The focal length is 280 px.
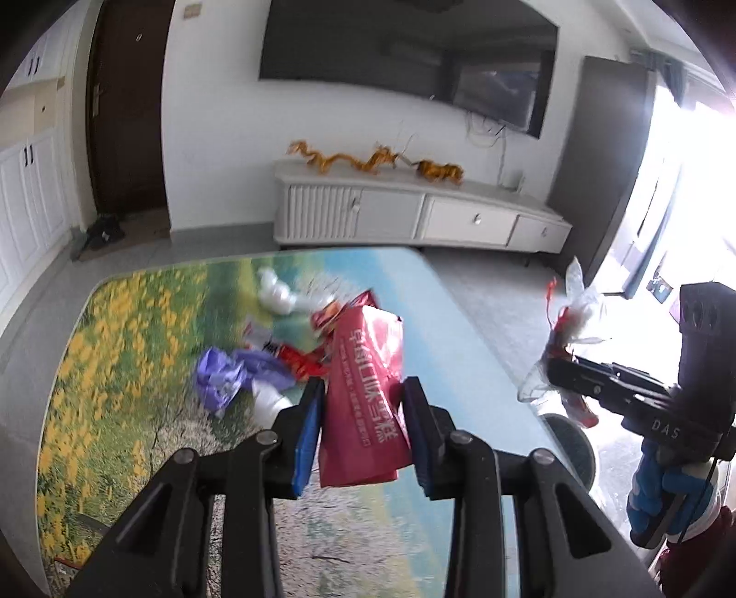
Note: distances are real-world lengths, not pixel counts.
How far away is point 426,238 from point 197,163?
1.178m

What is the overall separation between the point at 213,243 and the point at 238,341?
125.5 cm

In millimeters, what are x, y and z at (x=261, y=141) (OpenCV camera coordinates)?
(-464, -759, 1048)

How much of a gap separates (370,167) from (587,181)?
1.477 m

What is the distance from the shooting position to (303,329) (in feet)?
1.053

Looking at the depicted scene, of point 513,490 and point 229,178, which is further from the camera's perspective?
point 229,178

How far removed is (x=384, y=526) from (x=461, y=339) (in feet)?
0.794

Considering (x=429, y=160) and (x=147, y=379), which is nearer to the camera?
(x=147, y=379)

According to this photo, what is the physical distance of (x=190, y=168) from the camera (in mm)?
1036

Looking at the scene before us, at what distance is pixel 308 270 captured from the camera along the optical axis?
1.341 ft

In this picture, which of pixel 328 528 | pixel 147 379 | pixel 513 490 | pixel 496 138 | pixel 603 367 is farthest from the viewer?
pixel 496 138

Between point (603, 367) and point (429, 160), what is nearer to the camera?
point (603, 367)

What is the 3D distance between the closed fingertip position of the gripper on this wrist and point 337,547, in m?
0.145

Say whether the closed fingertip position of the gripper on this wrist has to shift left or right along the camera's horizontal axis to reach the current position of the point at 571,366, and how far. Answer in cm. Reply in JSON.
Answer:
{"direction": "right", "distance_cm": 12.7}

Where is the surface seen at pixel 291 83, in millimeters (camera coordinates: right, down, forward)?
(-313, -976, 894)

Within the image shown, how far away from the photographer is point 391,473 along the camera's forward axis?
0.294 ft

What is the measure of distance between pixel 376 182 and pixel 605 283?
1771 mm

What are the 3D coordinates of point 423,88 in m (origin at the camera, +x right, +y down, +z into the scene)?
(0.276, -1.027, 0.992)

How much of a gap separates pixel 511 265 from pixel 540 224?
1.097 feet

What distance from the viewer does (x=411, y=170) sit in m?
1.272

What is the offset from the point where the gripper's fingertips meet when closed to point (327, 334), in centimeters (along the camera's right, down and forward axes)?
(-4.0, -0.8, 17.3)

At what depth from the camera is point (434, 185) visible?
1185mm

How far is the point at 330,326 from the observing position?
0.960ft

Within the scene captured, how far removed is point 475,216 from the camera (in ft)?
4.237

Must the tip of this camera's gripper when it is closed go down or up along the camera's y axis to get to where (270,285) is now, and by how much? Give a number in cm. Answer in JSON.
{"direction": "up", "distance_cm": 6.4}

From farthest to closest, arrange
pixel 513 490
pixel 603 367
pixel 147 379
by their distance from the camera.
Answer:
pixel 147 379 → pixel 603 367 → pixel 513 490

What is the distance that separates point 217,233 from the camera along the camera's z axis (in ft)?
4.268
